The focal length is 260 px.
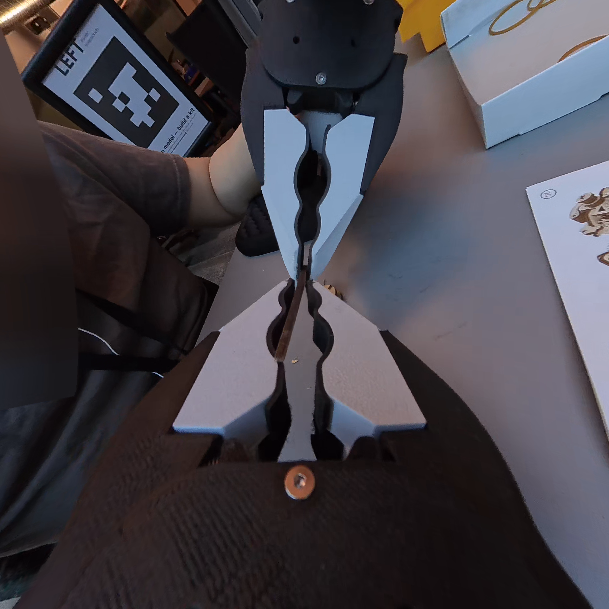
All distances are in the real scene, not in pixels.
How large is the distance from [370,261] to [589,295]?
0.398 ft

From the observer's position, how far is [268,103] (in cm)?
14.4

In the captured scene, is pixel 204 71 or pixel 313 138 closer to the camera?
pixel 313 138

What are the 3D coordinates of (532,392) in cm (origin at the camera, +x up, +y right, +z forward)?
(-3.9, 10.1, 11.4)

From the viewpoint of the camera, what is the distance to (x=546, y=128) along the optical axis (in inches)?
6.56

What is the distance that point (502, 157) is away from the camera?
0.579 feet

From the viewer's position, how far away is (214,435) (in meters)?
0.063

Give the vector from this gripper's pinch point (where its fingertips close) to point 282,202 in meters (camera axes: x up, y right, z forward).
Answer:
(0.047, -0.011, -0.002)

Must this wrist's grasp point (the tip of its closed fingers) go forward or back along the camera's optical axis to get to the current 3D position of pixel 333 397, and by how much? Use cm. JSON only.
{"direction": "back", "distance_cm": 8.2}

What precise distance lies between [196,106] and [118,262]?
24.03 inches

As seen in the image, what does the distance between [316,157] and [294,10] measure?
74 mm

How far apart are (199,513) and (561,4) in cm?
39.2

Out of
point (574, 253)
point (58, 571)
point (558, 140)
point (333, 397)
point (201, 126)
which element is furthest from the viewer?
point (201, 126)

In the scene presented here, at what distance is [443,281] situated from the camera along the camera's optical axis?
162 mm

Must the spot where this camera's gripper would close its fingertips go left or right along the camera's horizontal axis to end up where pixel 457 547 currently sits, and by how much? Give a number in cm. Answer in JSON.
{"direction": "right", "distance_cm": 2.7}

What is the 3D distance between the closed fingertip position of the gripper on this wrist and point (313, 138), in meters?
0.099

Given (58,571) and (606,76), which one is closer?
(58,571)

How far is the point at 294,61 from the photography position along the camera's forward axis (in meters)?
0.136

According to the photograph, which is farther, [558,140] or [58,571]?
[558,140]

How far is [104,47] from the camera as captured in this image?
53.9 cm

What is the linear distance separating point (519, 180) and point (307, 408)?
0.203m

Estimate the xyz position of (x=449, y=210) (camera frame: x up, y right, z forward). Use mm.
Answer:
(67, 104, 183)

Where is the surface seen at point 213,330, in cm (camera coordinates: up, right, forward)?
(-3.1, -10.9, 30.5)

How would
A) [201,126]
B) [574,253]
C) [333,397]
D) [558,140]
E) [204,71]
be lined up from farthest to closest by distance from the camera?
[204,71], [201,126], [558,140], [574,253], [333,397]

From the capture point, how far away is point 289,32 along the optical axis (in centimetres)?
13.4

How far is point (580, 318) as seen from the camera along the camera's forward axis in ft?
0.372

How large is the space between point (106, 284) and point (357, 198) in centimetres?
27.1
